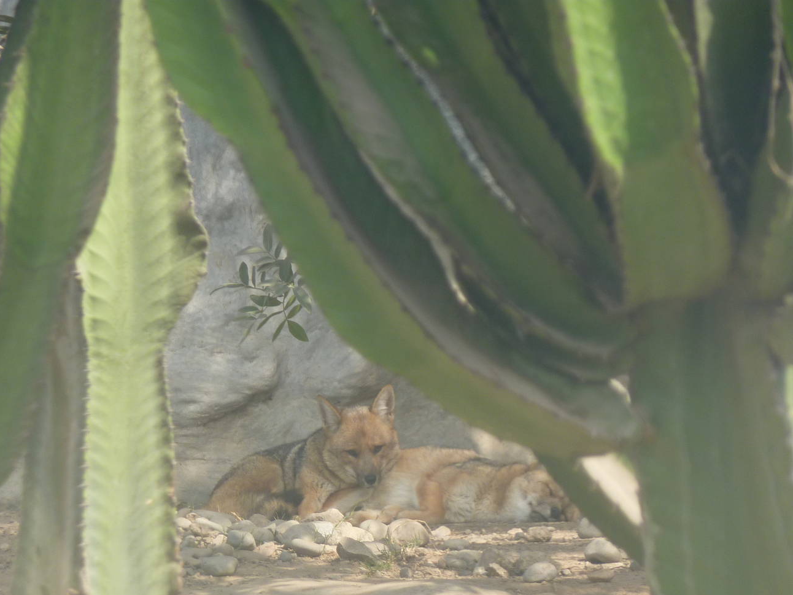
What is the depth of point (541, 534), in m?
15.182
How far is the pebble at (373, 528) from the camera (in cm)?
1523.5
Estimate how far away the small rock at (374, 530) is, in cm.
1523.5
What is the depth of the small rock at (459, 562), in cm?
1472.3
